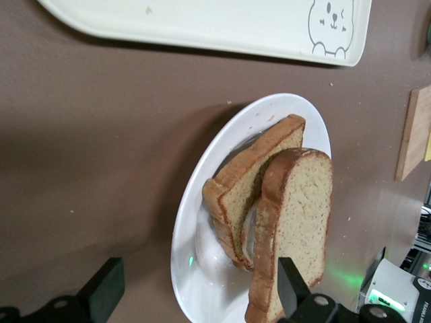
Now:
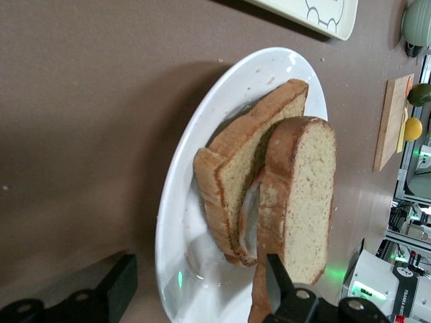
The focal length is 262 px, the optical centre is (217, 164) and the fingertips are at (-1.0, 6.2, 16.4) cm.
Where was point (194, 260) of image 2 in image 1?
[204, 263]
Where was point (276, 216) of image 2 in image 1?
[267, 234]
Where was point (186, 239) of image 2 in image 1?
[197, 245]
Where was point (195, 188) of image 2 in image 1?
[205, 207]
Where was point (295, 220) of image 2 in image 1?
[286, 237]
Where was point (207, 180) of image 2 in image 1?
[212, 204]
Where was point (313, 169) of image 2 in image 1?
[306, 193]
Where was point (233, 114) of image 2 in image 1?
[238, 146]
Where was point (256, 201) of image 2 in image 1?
[255, 219]
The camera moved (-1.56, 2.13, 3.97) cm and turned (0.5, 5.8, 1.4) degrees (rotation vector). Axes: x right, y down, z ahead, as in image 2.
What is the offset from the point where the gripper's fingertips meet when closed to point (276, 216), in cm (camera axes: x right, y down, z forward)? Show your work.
Same point in image 1: (267, 234)
Lens distortion: small
With the camera's turn undone = (267, 234) rotated by (-0.5, -5.8, -1.4) degrees = (242, 235)
Disparity in x = 242 − 276 = -34 px
Pixels from centre = 242 − 217 = 25 px
Depth = (focal length × move right − pixels from centre × move ahead) ÷ disparity = (262 × (-1.56) − 25 × 3.97) ÷ (-34) = (-408.72 − 99.25) ÷ (-34) = -507.97 ÷ (-34) = 14.9 cm
Right of the camera = (x − centre x) × depth ÷ focal length = (276 − 217) × 14.9 ÷ 262 = 3.4 cm
Down from the camera = (y − centre y) × depth ÷ focal length = (216 − 164) × 14.9 ÷ 262 = 3.0 cm
Offset = (right, down, depth) − fingertips = (3.4, 3.0, 14.9) − (-1.0, 6.2, 16.4) = (4.4, -3.2, -1.5) cm
Between the fingers? no
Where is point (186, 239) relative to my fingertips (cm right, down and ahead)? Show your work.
Same point in image 1: (197, 245)
Lens distortion: small
With the camera's turn undone = (197, 245) rotated by (-0.5, -5.8, -1.4) degrees = (172, 249)
Disparity in x = 172 − 186 = -14 px
Pixels from centre = 172 − 217 = -45 px
Depth = (focal length × move right − pixels from centre × move ahead) ÷ disparity = (262 × (-1.56) − (-45) × 3.97) ÷ (-14) = (-408.72 − (-178.65)) ÷ (-14) = -230.07 ÷ (-14) = 16.4 cm
Right of the camera = (x − centre x) × depth ÷ focal length = (186 − 217) × 16.4 ÷ 262 = -1.9 cm
Down from the camera = (y − centre y) × depth ÷ focal length = (239 − 164) × 16.4 ÷ 262 = 4.7 cm
Offset = (right, down, depth) − fingertips = (-1.9, 4.7, 16.4) − (-1.0, 6.2, 16.4) = (-0.9, -1.5, 0.0) cm
Between the fingers? maybe
